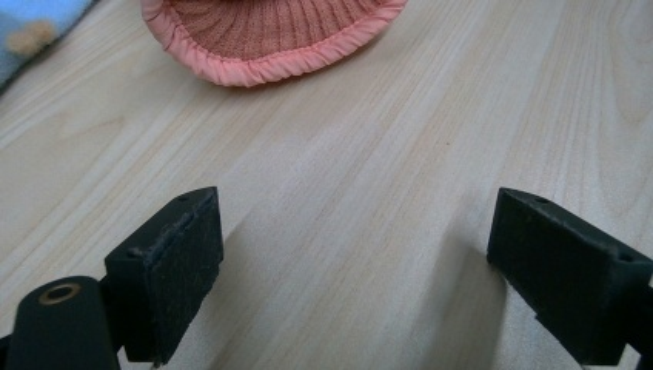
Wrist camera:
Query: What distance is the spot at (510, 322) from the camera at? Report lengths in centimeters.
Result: About 9.5 cm from the camera.
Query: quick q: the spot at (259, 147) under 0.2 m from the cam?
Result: yes
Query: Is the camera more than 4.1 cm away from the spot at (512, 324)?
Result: yes
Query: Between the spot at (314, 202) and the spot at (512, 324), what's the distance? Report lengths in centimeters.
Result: Approximately 6.8 cm.
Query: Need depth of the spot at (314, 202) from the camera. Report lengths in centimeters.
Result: 11.1 cm, roughly.
